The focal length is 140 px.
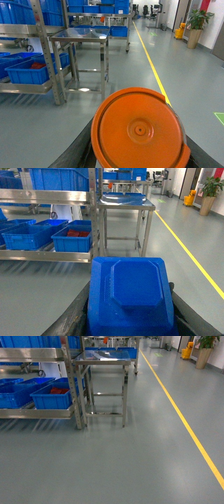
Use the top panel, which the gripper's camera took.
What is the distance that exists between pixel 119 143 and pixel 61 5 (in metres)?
2.014

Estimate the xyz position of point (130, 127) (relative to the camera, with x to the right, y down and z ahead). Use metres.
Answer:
(0.007, 0.020, 0.068)

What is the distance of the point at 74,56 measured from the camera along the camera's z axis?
2.031 metres

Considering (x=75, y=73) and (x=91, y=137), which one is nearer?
(x=91, y=137)

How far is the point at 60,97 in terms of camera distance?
170.7 centimetres

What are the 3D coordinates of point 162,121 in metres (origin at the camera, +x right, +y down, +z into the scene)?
(0.023, 0.017, 0.068)

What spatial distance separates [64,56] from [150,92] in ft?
6.965

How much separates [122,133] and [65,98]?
1.748m

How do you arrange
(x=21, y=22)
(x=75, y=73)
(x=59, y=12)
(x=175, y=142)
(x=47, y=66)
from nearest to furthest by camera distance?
(x=175, y=142) < (x=21, y=22) < (x=47, y=66) < (x=59, y=12) < (x=75, y=73)

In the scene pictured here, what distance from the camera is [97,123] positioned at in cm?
6.9

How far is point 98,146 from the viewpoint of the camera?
0.215 ft

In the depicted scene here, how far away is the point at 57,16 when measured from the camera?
5.486ft

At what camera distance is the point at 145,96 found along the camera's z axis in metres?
0.070

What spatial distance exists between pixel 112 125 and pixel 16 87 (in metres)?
1.650

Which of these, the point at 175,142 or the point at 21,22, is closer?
the point at 175,142

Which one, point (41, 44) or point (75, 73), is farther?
point (75, 73)

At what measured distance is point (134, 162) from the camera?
0.063m

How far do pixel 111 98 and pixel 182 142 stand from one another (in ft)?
0.129

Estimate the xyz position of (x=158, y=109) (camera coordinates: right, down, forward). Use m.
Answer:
(0.022, 0.011, 0.069)

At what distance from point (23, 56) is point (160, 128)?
259.0 centimetres

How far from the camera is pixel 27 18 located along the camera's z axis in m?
1.214

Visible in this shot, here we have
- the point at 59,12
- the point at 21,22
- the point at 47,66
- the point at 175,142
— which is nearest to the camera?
the point at 175,142

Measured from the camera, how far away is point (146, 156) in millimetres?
64
